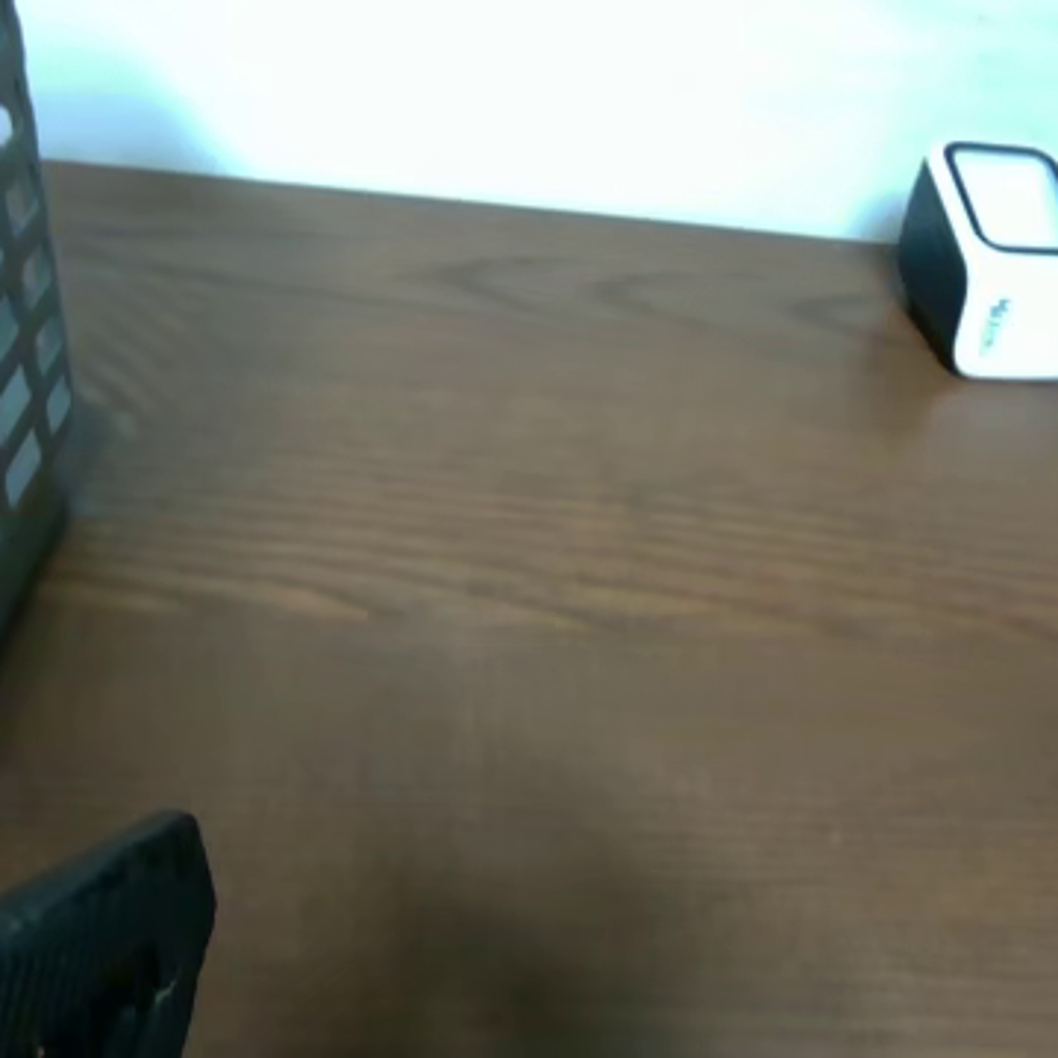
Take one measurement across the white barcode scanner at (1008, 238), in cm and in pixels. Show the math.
Real size ≈ 12.7 cm
Edges: (1001, 376), (1013, 147)
Size in the image = √((1013 − 1001)² + (376 − 147)²) = 229 px
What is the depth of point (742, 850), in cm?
28.4
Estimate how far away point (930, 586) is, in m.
0.38
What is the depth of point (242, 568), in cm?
33.3
